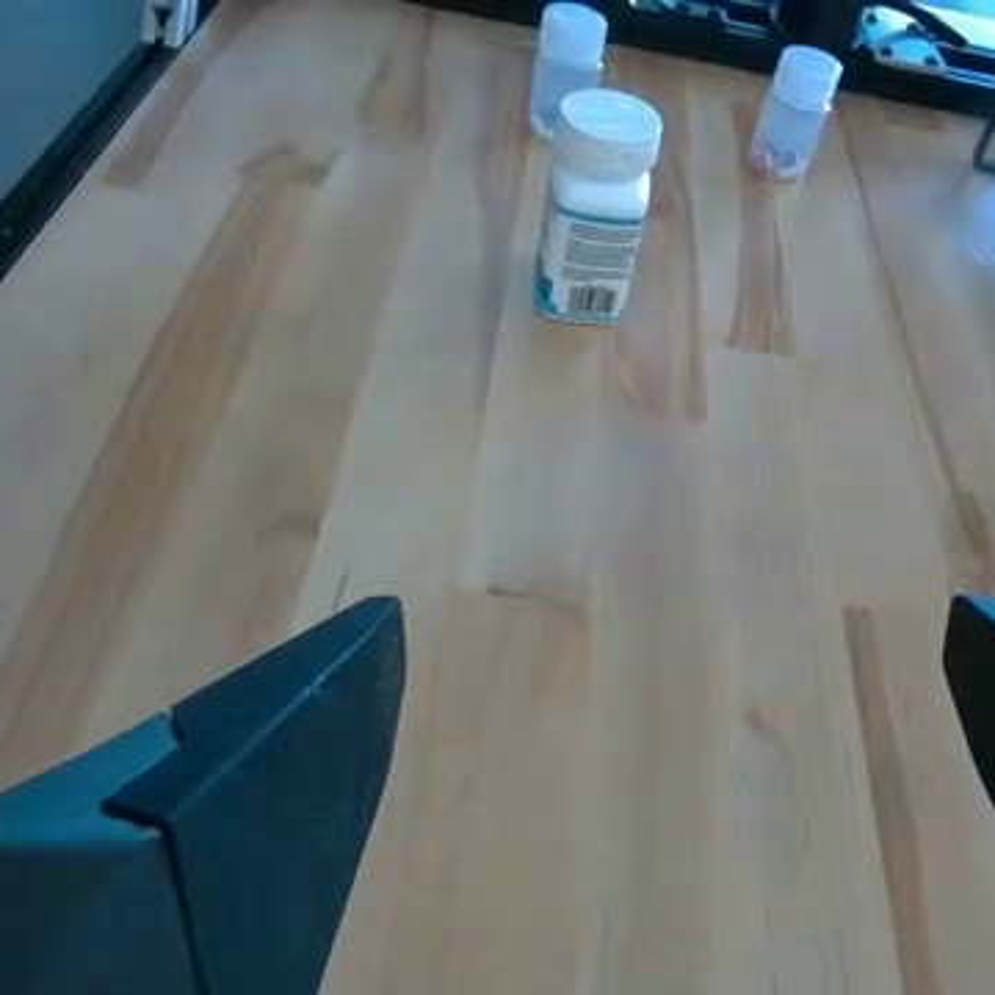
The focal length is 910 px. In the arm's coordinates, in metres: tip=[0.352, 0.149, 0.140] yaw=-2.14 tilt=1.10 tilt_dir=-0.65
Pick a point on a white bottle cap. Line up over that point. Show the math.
White bottle cap: pixel (579, 51)
Going straight down, the gripper lands at: (574, 975)
Gap right in the picture ≈ -0.017 m
Gap up in the picture ≈ 0.399 m
Picture right, in the arm's axes = (cos(yaw), sin(yaw)) = (cos(-2.14), sin(-2.14)) = (-0.539, -0.842)
Picture up, in the arm's axes = (-sin(yaw), cos(yaw)) = (0.842, -0.539)
Move = gap right * picture right + gap up * picture up = -0.017 * (-0.539, -0.842) + 0.399 * (0.842, -0.539) = (0.345, -0.201) m
Goal = tip + move = (0.352, 0.149) + (0.345, -0.201) = (0.697, -0.052) m
Length of the move = sqrt(0.345^2 + (-0.201)^2) = 0.399 m
Lined up already (within 0.02 m)? 0.399 >= 0.02, so no
